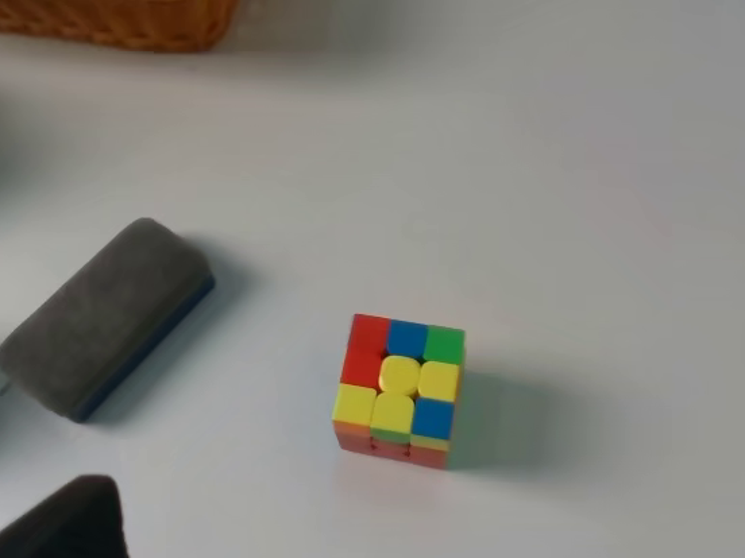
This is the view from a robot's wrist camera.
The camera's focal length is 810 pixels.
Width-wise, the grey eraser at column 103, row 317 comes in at 5.8 centimeters.
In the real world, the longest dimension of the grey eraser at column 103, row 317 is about 11.0 centimeters.
